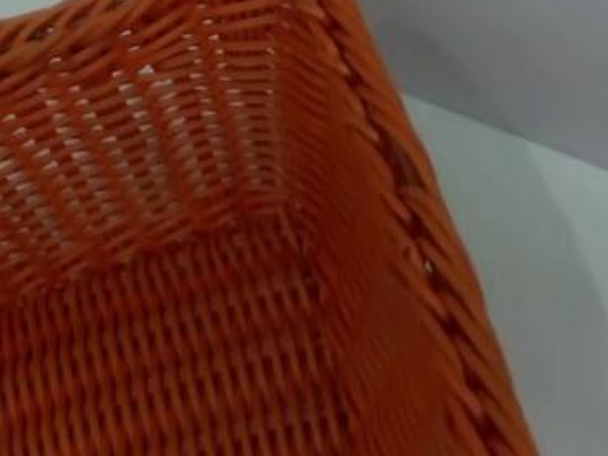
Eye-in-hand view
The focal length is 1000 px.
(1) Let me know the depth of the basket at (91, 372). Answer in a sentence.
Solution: It's 32.9 cm away.
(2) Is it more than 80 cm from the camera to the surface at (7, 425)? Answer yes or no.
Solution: no
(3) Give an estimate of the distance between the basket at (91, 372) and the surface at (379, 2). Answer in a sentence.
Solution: My estimate is 15.2 cm.
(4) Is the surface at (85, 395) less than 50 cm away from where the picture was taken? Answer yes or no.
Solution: yes
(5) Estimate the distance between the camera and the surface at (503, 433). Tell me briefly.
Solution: 20.1 cm or so.
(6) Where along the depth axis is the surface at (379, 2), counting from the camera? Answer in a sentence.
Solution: I'd estimate 32.1 cm.
